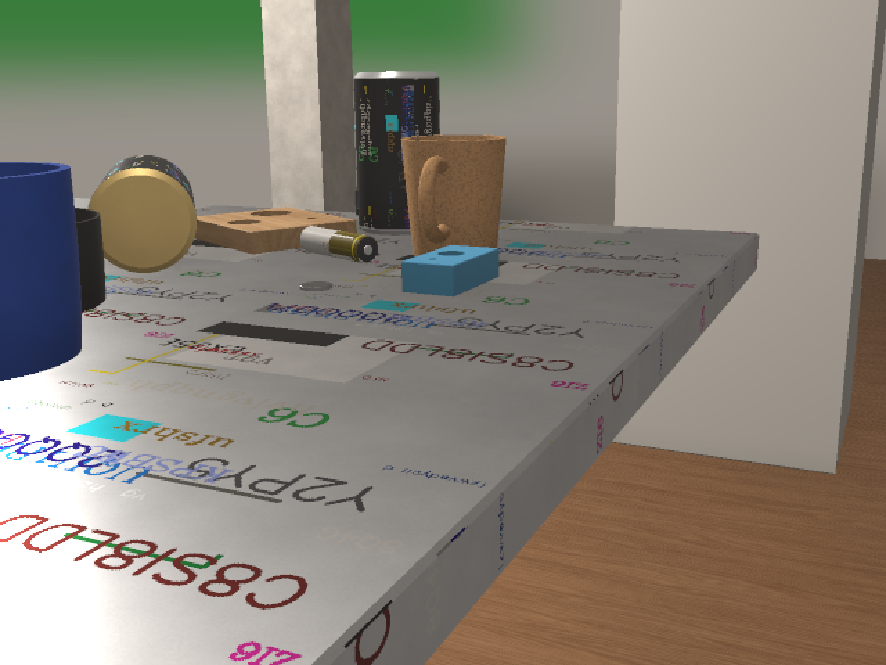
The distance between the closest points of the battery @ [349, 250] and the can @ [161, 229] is 0.071 m.
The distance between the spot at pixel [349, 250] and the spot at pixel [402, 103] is 0.150 m.
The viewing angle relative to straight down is 75 degrees.
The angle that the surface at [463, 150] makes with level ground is 85 degrees.
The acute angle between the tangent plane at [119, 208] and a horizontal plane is 90 degrees.
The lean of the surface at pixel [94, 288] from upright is 3 degrees.
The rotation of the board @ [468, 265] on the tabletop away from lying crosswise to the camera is 63 degrees.
